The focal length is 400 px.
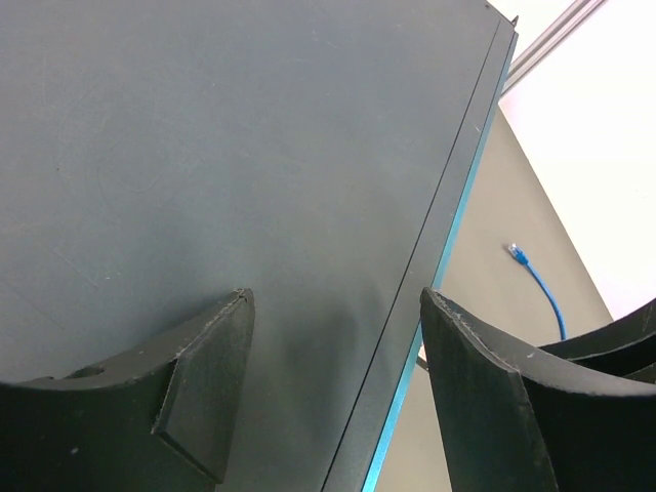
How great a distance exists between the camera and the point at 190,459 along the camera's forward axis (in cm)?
8.8

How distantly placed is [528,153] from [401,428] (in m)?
0.658

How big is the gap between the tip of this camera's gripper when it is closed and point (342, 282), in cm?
2.6

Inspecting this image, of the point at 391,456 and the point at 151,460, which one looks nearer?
the point at 151,460

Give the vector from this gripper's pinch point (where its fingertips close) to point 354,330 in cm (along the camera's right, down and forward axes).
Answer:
(0.8, 1.6, 2.0)

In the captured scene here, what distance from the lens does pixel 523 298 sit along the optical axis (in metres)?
0.647

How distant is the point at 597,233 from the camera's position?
0.764 metres

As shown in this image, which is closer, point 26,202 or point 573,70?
point 26,202

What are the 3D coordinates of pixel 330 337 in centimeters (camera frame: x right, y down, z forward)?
(-0.1, 3.7, 16.4)

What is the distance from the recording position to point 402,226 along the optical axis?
0.199 meters

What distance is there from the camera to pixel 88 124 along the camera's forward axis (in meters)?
0.149

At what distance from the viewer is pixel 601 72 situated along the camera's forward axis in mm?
712

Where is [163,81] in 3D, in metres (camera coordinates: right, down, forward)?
(-0.072, -0.070, 0.168)

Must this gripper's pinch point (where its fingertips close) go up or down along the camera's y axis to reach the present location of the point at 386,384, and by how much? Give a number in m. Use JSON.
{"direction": "down", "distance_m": 0.039}

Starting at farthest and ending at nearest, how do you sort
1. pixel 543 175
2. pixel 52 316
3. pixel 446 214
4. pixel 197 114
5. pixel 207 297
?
pixel 543 175 → pixel 446 214 → pixel 197 114 → pixel 207 297 → pixel 52 316

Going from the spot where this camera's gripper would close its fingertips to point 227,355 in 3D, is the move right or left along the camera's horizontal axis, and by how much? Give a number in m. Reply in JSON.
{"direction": "left", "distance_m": 0.032}

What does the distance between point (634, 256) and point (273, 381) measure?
0.804m

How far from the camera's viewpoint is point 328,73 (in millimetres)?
211

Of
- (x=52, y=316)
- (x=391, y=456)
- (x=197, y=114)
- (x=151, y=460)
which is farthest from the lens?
(x=391, y=456)

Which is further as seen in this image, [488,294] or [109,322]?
[488,294]

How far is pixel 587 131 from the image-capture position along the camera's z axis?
0.747 meters

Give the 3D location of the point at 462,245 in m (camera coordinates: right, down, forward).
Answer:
(0.206, -0.002, 0.636)

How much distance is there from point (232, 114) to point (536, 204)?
729mm

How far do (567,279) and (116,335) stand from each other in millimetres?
765

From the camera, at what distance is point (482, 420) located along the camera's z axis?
0.282 feet

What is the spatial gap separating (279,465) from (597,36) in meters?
0.877

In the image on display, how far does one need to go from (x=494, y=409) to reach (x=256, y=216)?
0.387ft
